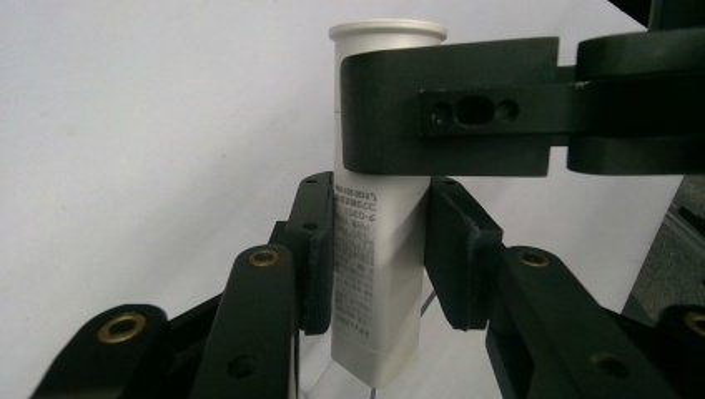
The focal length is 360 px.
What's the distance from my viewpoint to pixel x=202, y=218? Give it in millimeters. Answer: approx. 221 mm
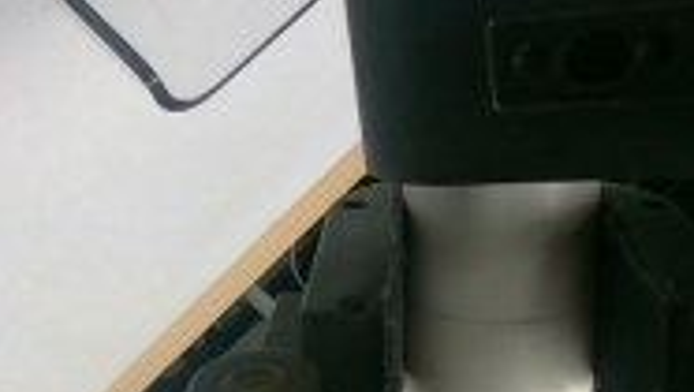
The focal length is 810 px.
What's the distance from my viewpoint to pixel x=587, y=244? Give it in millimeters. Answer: approx. 89 mm
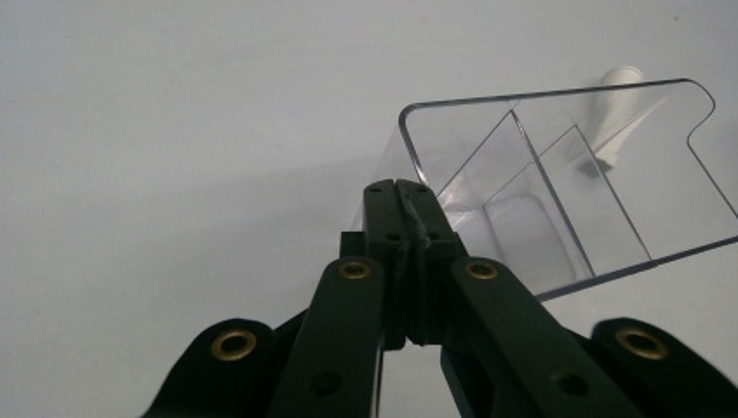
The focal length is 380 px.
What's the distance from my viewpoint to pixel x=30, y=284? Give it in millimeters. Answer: approx. 161 mm
